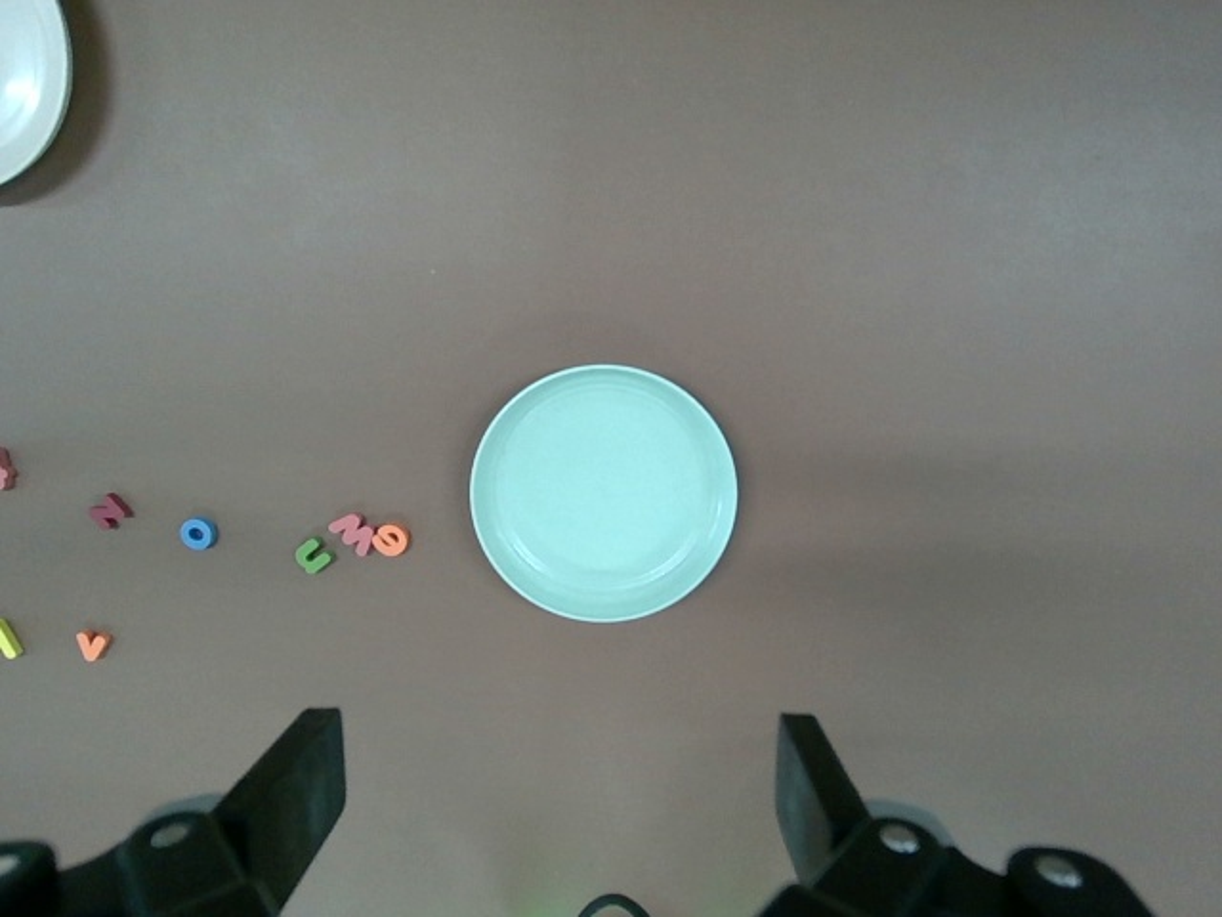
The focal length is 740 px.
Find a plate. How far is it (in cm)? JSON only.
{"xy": [604, 486], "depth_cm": 56.8}
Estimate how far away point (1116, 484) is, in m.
0.564
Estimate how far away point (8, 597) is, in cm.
59.9
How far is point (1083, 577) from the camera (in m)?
0.581
